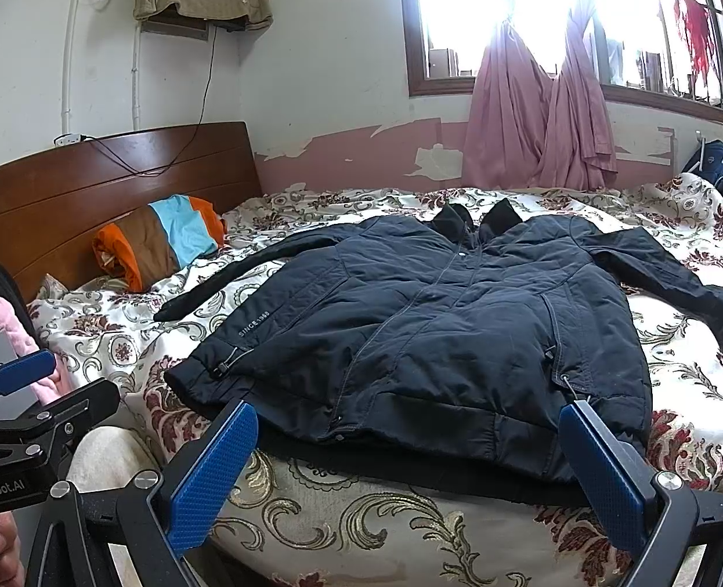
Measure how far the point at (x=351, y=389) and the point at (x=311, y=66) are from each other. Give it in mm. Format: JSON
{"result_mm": 1746}
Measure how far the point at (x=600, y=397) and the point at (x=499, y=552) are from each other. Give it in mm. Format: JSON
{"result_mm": 94}
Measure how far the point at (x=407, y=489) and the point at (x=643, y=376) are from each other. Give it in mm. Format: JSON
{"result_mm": 145}
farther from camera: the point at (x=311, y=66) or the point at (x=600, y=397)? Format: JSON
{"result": "point at (x=311, y=66)"}
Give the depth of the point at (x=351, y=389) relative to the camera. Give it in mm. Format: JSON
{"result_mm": 198}
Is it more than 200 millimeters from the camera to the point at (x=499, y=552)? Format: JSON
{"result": false}
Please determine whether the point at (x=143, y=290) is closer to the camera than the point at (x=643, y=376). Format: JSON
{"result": false}
